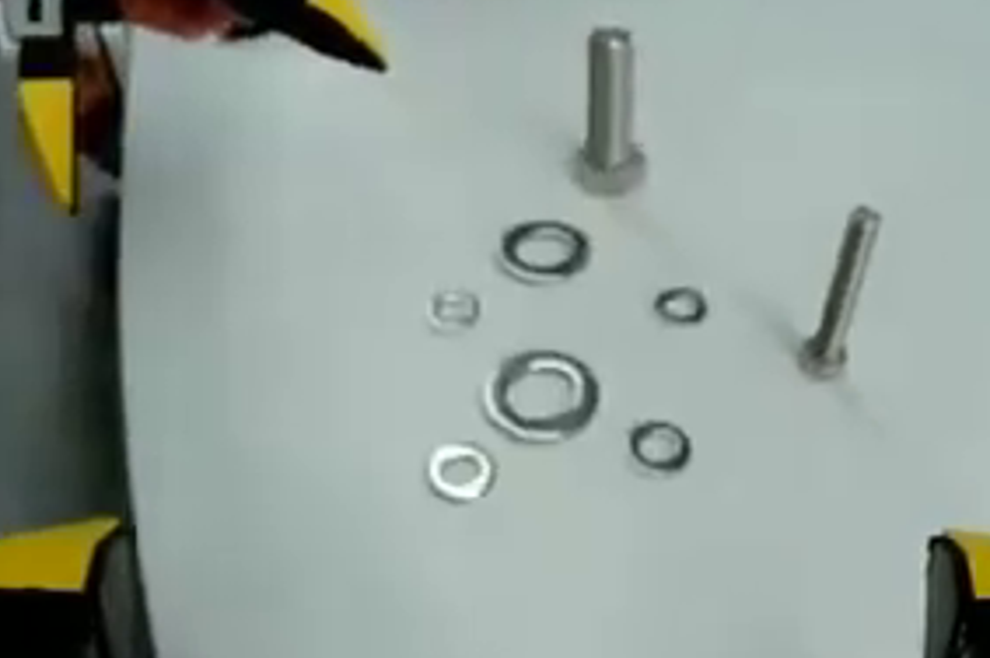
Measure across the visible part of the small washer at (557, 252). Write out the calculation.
Real span ≈ 3.3 cm
Endpoints: (501, 252), (589, 252)
Span in pixels = 589 - 501 = 88 px
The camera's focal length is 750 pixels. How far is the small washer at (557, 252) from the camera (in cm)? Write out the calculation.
Depth = focal length · real span / span in pixels = 750 · 3.3 / 88 = 28.1 cm
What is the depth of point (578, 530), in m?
0.184
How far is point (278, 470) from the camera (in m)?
0.204
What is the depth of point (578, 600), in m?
0.167
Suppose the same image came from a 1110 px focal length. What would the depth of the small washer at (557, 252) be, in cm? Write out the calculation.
Depth = focal length · real span / span in pixels = 1110 · 3.3 / 88 = 41.6 cm
